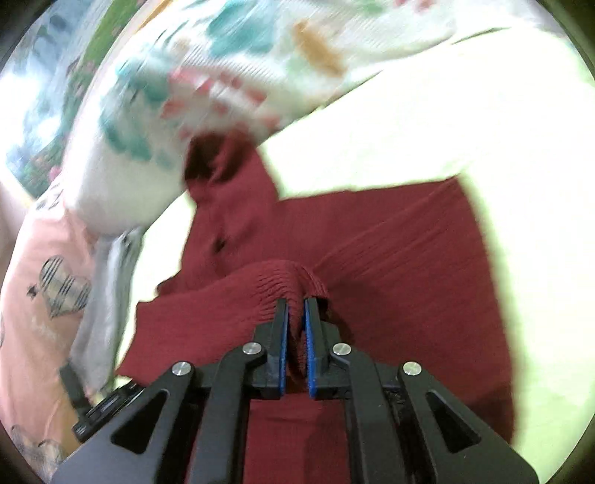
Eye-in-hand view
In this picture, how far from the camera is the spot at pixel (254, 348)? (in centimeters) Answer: 7.8 centimeters
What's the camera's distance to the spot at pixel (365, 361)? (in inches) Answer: 2.8 inches
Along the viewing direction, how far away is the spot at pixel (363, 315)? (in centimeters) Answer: 15.5 centimeters
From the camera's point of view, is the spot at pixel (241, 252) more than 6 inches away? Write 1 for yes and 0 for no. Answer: 1
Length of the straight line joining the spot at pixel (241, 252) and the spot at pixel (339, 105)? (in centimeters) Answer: 27.7 centimeters
